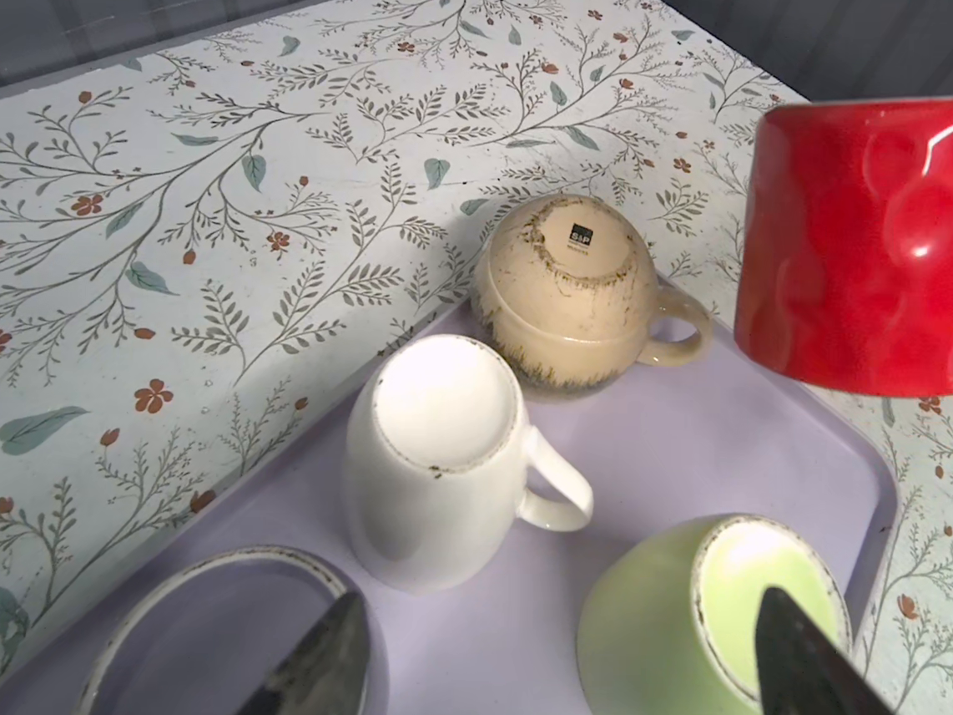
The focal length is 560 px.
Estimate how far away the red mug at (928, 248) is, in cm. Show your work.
Physical size ≈ 8.7 cm
Endpoints: (923, 99), (933, 394)
Size in the image = √((933 - 923)² + (394 - 99)²) = 295 px
Distance = focal length × physical size / size in the image = 560 × 8.7 / 295 = 16.5 cm
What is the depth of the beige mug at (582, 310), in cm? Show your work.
Physical size ≈ 9.5 cm
Endpoints: (503, 218), (630, 365)
Size in the image = √((630 - 503)² + (365 - 218)²) = 194 px
Distance = focal length × physical size / size in the image = 560 × 9.5 / 194 = 27.4 cm
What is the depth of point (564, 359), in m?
0.274
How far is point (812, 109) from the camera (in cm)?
18.4
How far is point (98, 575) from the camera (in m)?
0.237
